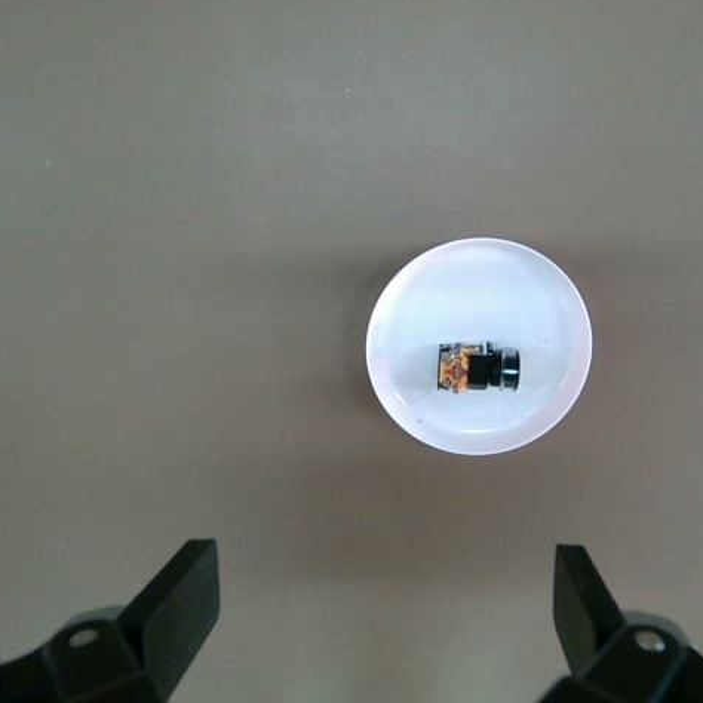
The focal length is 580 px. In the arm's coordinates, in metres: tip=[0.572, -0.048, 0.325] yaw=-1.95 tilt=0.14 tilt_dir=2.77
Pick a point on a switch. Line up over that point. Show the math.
Switch: pixel (472, 368)
Where the gripper would land: (411, 322)
Error right in the picture ≈ 0.049 m
Error up in the picture ≈ -0.033 m
Picture right, in the arm's axes = (cos(yaw), sin(yaw)) = (cos(-1.95), sin(-1.95)) = (-0.370, -0.929)
Picture up, in the arm's axes = (-sin(yaw), cos(yaw)) = (0.929, -0.370)
Move = error right · picture right + error up · picture up = 0.049 · (-0.370, -0.929) + (-0.033) · (0.929, -0.370) = (-0.049, -0.033) m
New position = tip + move = (0.572, -0.048) + (-0.049, -0.033) = (0.523, -0.081) m
Length of the move = √((-0.049)² + (-0.033)²) = 0.059 m
Lined up to begin with (within 0.02 m)? 0.059 ≥ 0.02, so no
